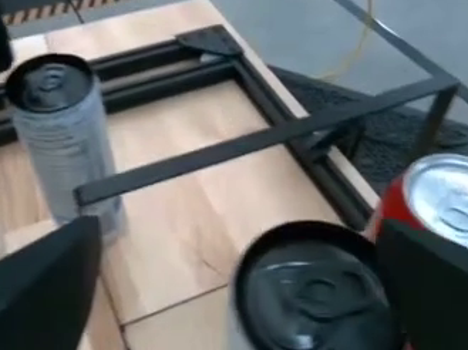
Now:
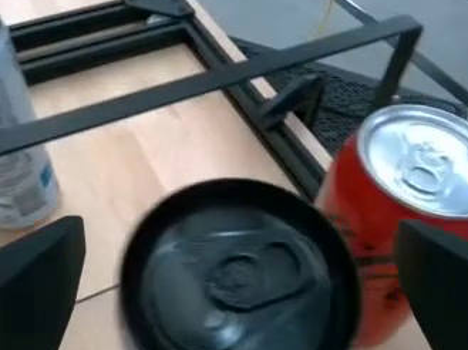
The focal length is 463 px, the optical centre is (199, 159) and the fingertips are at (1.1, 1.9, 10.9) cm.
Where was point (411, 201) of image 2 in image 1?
[449, 237]
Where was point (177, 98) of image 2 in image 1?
[246, 151]
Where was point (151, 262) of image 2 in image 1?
[251, 281]
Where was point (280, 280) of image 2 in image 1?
[352, 299]
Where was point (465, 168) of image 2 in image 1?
out of view
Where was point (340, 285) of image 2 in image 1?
[395, 304]
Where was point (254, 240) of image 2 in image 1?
[331, 269]
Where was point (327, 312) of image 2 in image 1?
[386, 324]
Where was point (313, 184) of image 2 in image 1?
[355, 212]
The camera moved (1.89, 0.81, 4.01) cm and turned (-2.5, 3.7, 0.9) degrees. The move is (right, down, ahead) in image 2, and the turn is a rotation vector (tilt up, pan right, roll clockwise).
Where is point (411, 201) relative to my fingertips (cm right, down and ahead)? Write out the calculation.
Match in image 1: (449, 237)
Lens distortion: small
Corrected for the turn = (449, 237) rotated by (2.5, -3.7, -0.9) degrees = (411, 211)
Disparity in y = 211 - 201 = 10 px
Pixels from centre = 211 - 159 = 52 px
Depth = (focal length * move down - pixels from centre * move ahead) / disparity = (463 * 0.81 - 52 * 4.01) / 10 = (375.03 - 208.52) / 10 = 166.51 / 10 = 16.7 cm
Right of the camera = (x - centre x) * depth / focal length = (411 - 199) * 16.7 / 463 = 7.6 cm
Down from the camera = (y - centre y) * depth / focal length = (201 - 159) * 16.7 / 463 = 1.5 cm
From the fingertips = (right, down, depth) - fingertips = (7.6, 1.5, 16.7) - (1.1, 1.9, 10.9) = (6.5, -0.4, 5.8) cm
Between the fingers? no
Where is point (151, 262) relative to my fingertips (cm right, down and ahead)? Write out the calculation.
Match in image 1: (251, 281)
Lens distortion: small
Corrected for the turn = (251, 281) rotated by (2.5, -3.7, -0.9) degrees = (222, 258)
Disparity in x = 222 - 151 = 71 px
Pixels from centre = 222 - 199 = 23 px
Depth = (focal length * move right - pixels from centre * move ahead) / disparity = (463 * 1.89 - 23 * 4.01) / 71 = (875.07 - 92.23) / 71 = 782.84 / 71 = 11.0 cm
Right of the camera = (x - centre x) * depth / focal length = (151 - 199) * 11.0 / 463 = -1.1 cm
Down from the camera = (y - centre y) * depth / focal length = (262 - 159) * 11.0 / 463 = 2.4 cm
From the fingertips = (right, down, depth) - fingertips = (-1.1, 2.4, 11.0) - (1.1, 1.9, 10.9) = (-2.2, 0.5, 0.1) cm
Between the fingers? maybe
